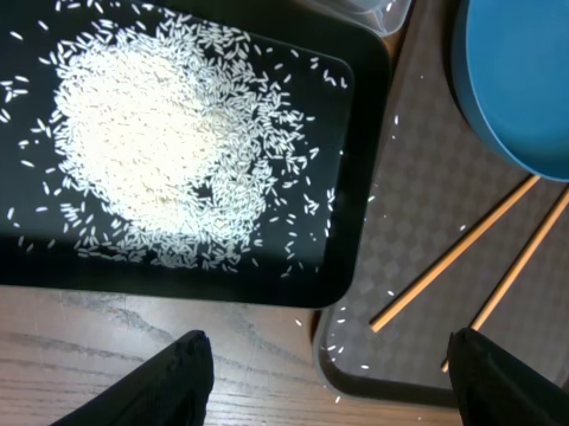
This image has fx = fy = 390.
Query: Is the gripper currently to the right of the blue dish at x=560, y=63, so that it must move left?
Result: No
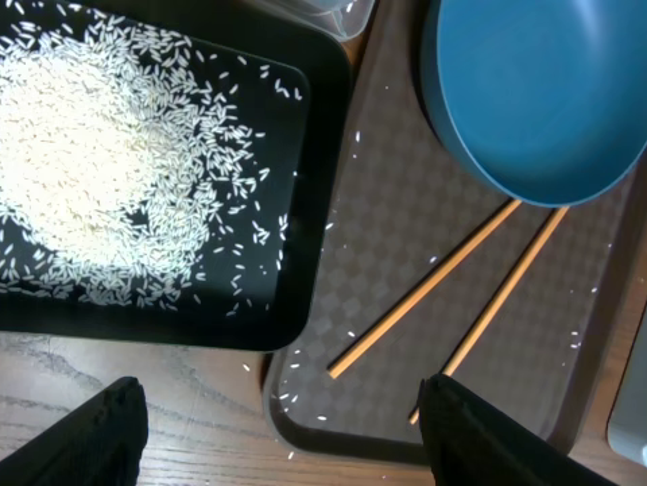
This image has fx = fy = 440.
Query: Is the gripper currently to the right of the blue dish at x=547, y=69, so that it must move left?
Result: No
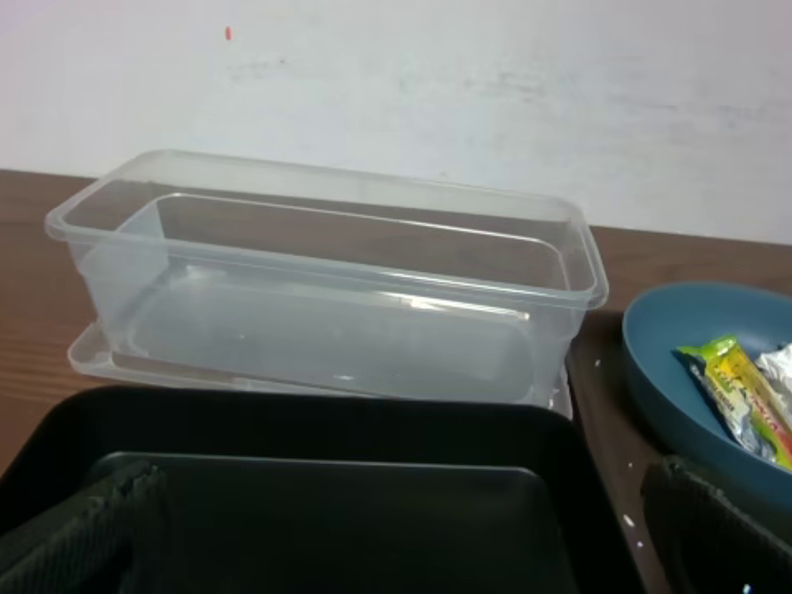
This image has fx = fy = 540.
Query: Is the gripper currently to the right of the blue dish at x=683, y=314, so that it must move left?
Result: No
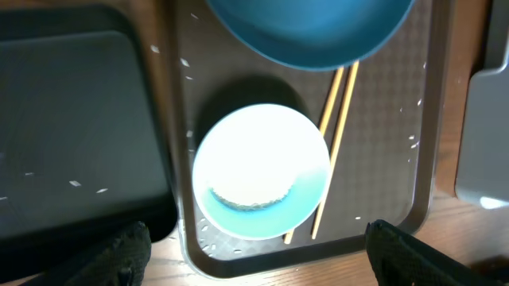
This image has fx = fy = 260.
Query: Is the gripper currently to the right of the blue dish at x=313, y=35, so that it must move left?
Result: No
